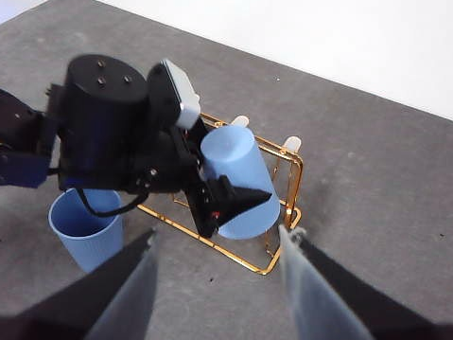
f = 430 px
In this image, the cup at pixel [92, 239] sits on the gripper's left.
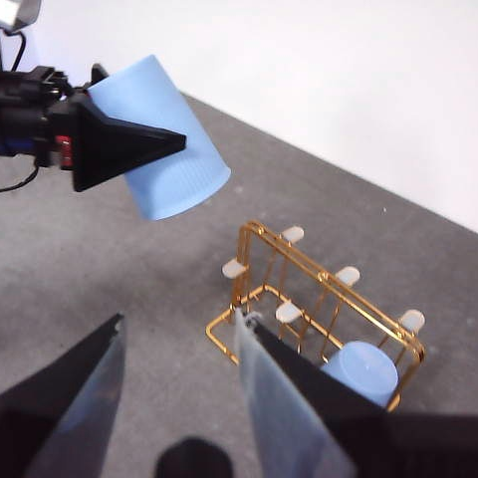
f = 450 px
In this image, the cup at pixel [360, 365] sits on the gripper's right.
